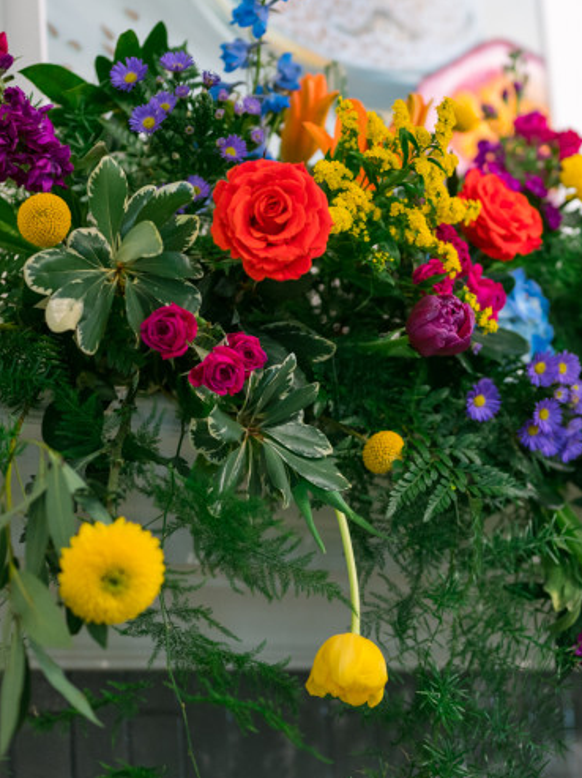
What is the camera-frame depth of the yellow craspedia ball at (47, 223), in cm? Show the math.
Edges: (43, 192), (43, 248)
Physical size across the line of sight ≈ 3.8 cm
Size in pixels = 248 - 192 = 56 px
Focal length ≈ 1370 px
Distance from the camera = focal length * physical size / size in pixels = 1370 * 3.8 / 56 = 93.0 cm
